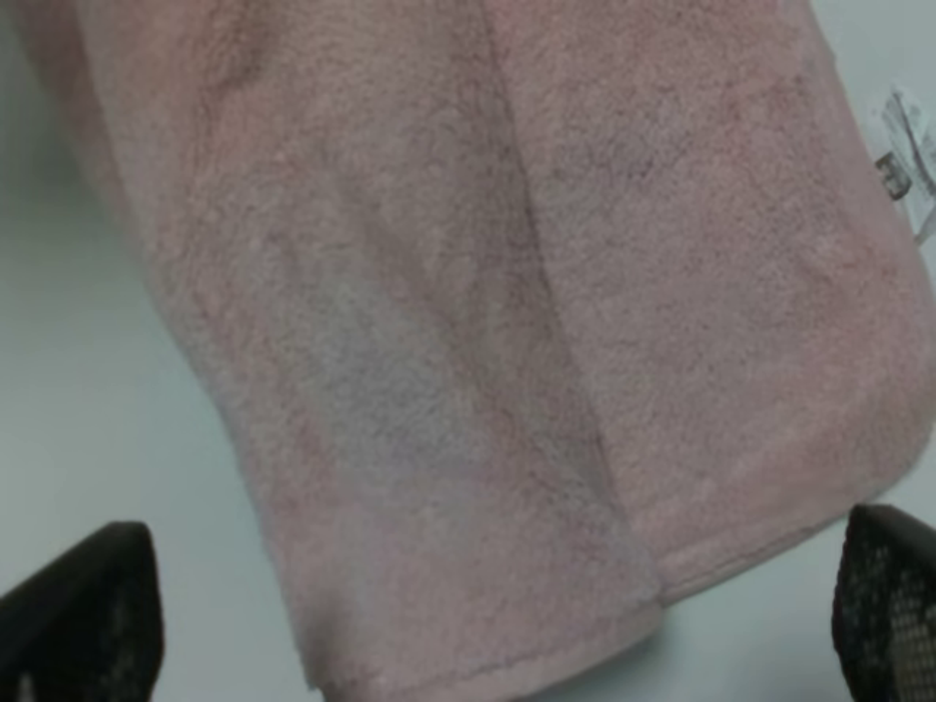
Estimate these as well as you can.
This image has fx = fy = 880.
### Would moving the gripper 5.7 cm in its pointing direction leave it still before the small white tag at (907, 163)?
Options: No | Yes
Yes

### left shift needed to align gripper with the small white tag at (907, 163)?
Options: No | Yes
No

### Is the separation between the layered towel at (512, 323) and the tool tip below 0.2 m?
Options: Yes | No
Yes

